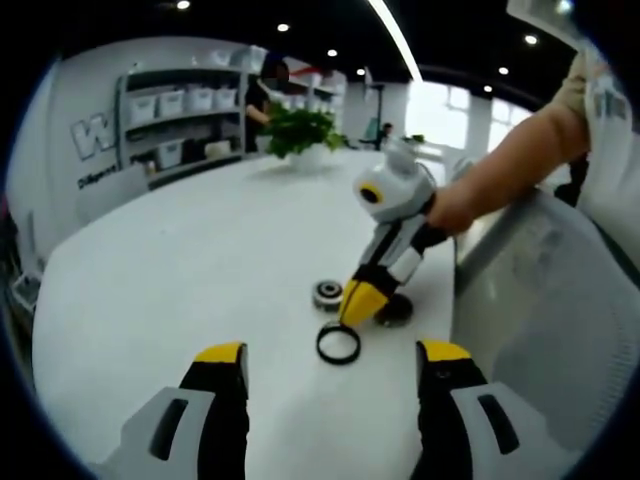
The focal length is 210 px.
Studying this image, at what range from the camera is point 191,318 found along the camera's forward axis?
215mm

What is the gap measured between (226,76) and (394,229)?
273.5 cm

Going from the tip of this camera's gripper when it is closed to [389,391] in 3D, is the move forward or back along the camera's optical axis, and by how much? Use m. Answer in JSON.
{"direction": "forward", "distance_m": 0.042}

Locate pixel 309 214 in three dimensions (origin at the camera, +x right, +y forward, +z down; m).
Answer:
(-0.040, 0.480, -0.071)

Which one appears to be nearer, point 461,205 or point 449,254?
point 461,205

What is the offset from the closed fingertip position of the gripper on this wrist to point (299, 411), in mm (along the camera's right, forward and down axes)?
(-27, 25, 84)

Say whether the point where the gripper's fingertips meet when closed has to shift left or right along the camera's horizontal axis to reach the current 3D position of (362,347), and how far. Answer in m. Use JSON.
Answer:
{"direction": "right", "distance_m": 0.033}

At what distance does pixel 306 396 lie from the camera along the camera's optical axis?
15.4 cm

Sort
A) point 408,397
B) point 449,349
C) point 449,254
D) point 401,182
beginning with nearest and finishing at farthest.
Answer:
point 449,349, point 408,397, point 401,182, point 449,254

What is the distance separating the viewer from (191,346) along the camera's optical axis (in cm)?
18.2

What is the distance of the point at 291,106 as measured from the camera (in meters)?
2.731

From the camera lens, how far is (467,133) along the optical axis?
3.496 metres

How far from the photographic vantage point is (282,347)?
0.199 metres

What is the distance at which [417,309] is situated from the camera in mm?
245

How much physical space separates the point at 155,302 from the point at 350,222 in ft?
1.296

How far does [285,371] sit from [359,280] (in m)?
0.122

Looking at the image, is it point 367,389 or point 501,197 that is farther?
point 501,197

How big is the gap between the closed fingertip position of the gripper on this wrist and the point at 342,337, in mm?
106

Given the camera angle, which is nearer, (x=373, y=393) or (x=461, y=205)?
(x=373, y=393)

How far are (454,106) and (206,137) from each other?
16.021 feet

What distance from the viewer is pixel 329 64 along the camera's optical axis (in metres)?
3.223

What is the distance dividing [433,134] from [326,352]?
513.0cm

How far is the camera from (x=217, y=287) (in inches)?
10.51

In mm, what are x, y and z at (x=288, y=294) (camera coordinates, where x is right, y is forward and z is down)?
(-50, 266, 63)

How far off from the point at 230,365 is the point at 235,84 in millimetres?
3045

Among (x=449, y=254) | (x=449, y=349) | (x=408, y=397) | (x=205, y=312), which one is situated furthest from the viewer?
(x=449, y=254)

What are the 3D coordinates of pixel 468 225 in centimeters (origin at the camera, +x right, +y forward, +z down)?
(17.3, 21.9, -2.5)
